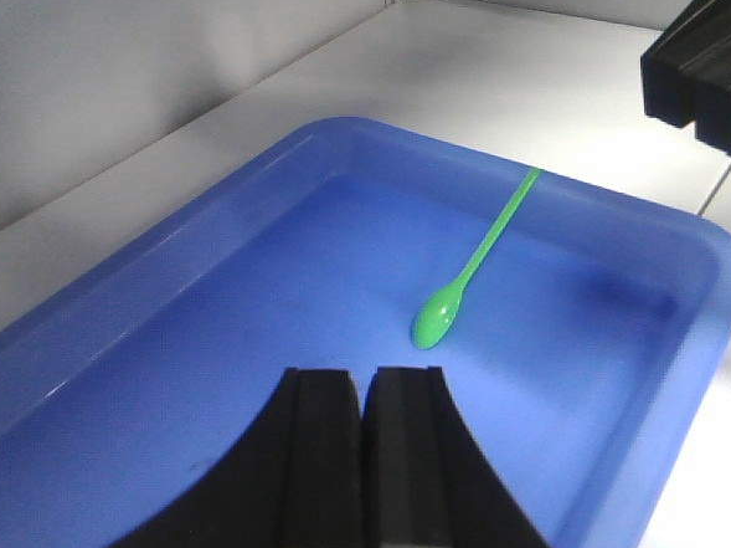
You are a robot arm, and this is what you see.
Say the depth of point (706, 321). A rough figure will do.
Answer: 9 inches
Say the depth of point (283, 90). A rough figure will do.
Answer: 20 inches
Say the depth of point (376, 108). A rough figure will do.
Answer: 18 inches
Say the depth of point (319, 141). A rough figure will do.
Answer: 15 inches
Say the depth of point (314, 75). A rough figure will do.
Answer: 20 inches
